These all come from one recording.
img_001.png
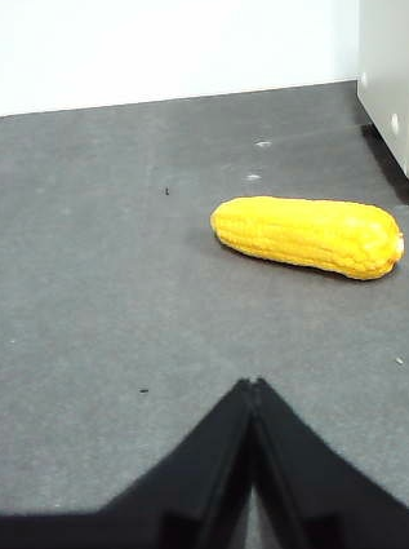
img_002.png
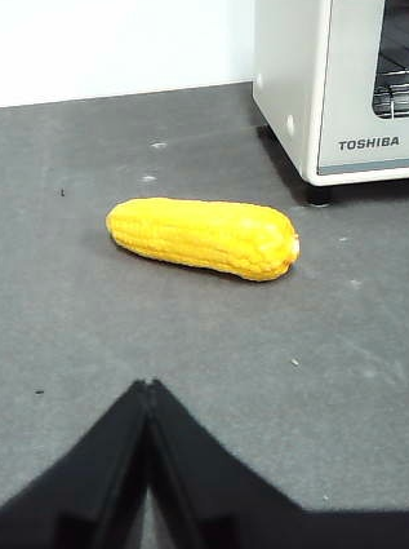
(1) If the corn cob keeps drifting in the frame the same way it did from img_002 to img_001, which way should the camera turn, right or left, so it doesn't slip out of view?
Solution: right
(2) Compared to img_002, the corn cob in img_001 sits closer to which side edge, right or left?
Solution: right
